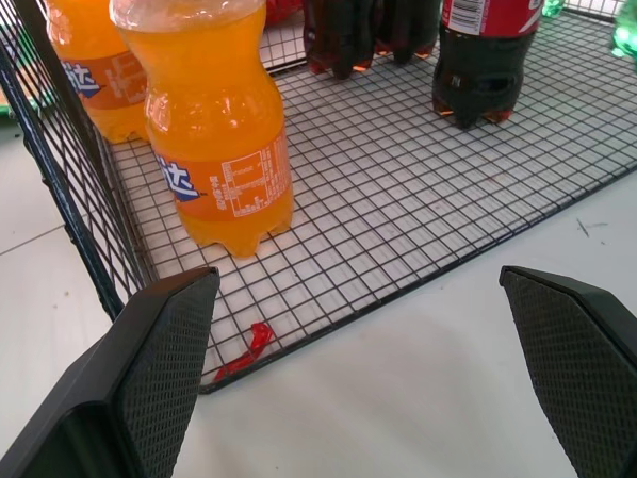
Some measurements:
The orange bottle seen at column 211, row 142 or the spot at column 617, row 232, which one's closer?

the orange bottle seen at column 211, row 142

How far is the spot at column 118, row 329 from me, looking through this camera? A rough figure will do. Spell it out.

seven centimetres

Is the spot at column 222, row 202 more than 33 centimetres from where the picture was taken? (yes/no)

no

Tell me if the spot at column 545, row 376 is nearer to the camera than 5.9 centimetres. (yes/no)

no

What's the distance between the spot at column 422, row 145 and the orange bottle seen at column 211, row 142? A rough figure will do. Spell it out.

sixteen centimetres

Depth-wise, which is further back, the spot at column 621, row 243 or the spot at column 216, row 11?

the spot at column 621, row 243

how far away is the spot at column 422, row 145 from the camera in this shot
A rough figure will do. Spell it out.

twenty-nine centimetres

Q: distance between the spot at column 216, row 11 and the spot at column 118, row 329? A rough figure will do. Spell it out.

thirteen centimetres

